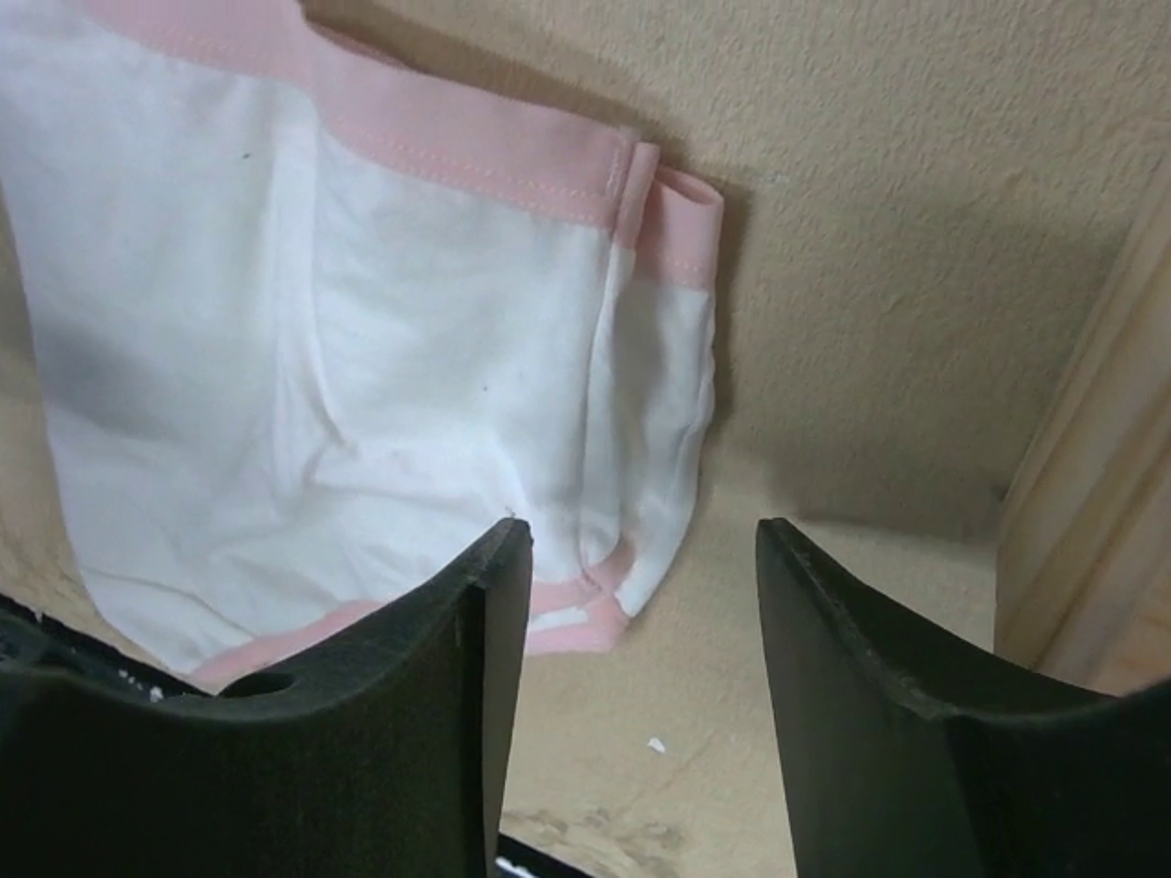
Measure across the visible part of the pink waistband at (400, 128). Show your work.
True size ≈ 1.5 cm
Endpoints: (385, 166), (423, 73)
Size in pixels = √((423 - 385)² + (166 - 73)²) = 100 px
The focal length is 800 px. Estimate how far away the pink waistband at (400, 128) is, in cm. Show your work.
Distance = focal length × true size / size in pixels = 800 × 1.5 / 100 = 12.0 cm
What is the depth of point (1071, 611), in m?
0.09
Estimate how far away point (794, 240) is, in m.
0.12
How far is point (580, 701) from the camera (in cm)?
22.1
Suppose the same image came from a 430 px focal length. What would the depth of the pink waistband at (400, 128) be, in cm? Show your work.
Distance = focal length × true size / size in pixels = 430 × 1.5 / 100 = 6.5 cm
